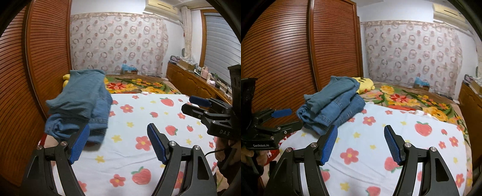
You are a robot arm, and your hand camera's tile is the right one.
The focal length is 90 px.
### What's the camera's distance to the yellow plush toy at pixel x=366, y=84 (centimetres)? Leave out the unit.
112.6

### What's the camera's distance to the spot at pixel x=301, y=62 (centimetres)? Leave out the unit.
62.4

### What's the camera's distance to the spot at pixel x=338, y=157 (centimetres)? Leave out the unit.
21.6

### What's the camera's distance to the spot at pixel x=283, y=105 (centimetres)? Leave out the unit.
57.5

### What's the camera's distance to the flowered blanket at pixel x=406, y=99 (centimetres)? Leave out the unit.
98.6

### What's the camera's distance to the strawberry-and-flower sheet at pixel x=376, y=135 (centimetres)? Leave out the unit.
27.8

